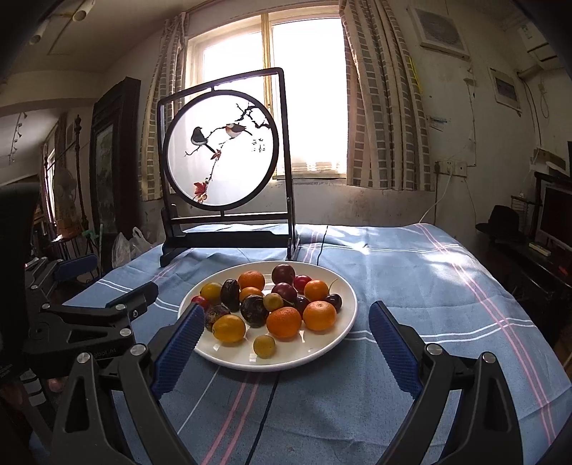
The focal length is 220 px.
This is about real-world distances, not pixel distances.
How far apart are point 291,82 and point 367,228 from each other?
94.8cm

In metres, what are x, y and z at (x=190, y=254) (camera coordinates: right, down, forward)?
(-0.260, 0.030, 0.549)

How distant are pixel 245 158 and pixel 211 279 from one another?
0.28 m

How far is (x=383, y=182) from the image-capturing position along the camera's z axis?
2.862 feet

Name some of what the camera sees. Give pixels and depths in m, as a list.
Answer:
- blue striped tablecloth [429,286]: 0.337 m
- white plate [279,364]: 0.188 m
- framed round bird screen [222,157]: 0.474 m

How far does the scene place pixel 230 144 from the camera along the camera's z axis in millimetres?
463

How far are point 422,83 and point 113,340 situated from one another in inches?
55.83

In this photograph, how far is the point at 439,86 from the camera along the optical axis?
0.75m

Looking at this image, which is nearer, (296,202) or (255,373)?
(255,373)

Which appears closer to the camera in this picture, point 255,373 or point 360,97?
point 255,373

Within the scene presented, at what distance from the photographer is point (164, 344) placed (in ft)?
0.24

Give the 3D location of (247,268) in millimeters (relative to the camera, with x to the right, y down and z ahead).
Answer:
(-75, 47, 411)

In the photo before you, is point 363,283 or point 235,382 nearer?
point 235,382

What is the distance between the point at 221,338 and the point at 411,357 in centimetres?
22.9

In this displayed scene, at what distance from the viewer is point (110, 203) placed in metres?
1.28

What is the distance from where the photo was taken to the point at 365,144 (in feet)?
2.93

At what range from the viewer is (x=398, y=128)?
80.1cm

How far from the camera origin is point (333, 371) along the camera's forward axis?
21.0 cm
